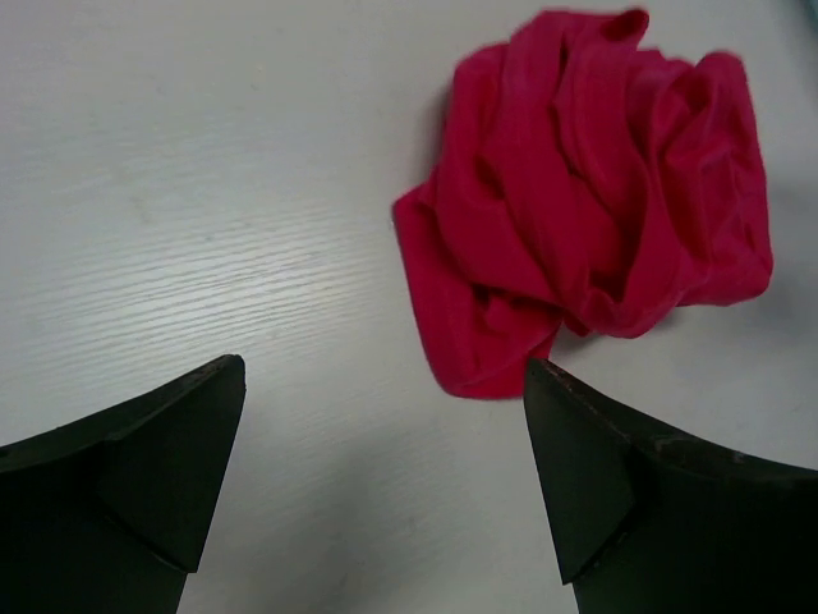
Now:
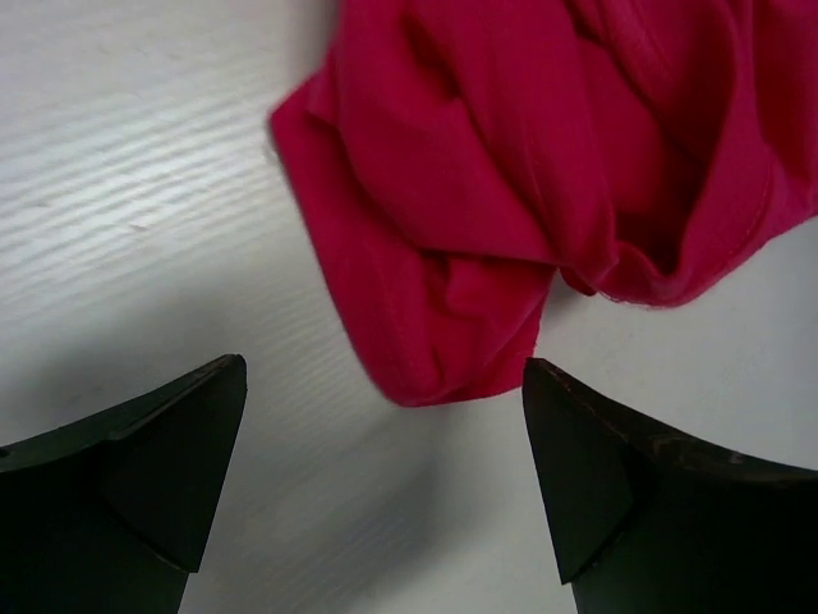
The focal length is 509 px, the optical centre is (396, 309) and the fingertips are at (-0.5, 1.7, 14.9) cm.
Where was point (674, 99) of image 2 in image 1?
[622, 209]
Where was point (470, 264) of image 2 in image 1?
[503, 300]
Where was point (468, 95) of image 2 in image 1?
[508, 198]
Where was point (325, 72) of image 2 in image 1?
[430, 180]
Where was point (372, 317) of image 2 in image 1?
[438, 332]
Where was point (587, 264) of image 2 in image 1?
[572, 299]
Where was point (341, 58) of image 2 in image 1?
[441, 172]
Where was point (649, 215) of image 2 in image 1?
[610, 273]
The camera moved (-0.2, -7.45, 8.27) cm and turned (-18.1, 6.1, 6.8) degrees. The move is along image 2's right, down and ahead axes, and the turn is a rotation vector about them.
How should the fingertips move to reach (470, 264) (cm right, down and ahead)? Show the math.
Same point in image 1: (503, 300)
Lens distortion: small
With the camera's turn undone = (503, 300) rotated by (18.1, -6.1, -6.8) degrees = (440, 124)
Parallax in y = 124 − 264 = -140 px
Pixels from centre = 124 − 309 = -185 px
Depth = (focal length × move down − pixels from centre × move ahead) / parallax = (509 × (-7.45) − (-185) × 8.27) / (-140) = (-3792.05 − (-1529.95)) / (-140) = -2262.1 / (-140) = 16.2 cm
Right of the camera = (x − centre x) × depth / focal length = (470 − 396) × 16.2 / 509 = 2.4 cm
Down from the camera = (y − centre y) × depth / focal length = (264 − 309) × 16.2 / 509 = -1.4 cm
From the fingertips = (right, down, depth) − fingertips = (2.4, -1.4, 16.2) − (-0.5, 1.7, 14.9) = (2.9, -3.1, 1.3) cm
Between the fingers? no
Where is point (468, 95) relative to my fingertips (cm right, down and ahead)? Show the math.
Same point in image 1: (508, 198)
Lens distortion: small
With the camera's turn undone = (508, 198) rotated by (18.1, -6.1, -6.8) degrees = (437, 3)
Parallax in y = 3 − 95 = -92 px
Pixels from centre = 3 − 309 = -306 px
Depth = (focal length × move down − pixels from centre × move ahead) / parallax = (509 × (-7.45) − (-306) × 8.27) / (-92) = (-3792.05 − (-2530.62)) / (-92) = -1261.43 / (-92) = 13.7 cm
Right of the camera = (x − centre x) × depth / focal length = (468 − 396) × 13.7 / 509 = 1.9 cm
Down from the camera = (y − centre y) × depth / focal length = (95 − 309) × 13.7 / 509 = -5.8 cm
From the fingertips = (right, down, depth) − fingertips = (1.9, -5.8, 13.7) − (-0.5, 1.7, 14.9) = (2.4, -7.5, -1.2) cm
Between the fingers? no
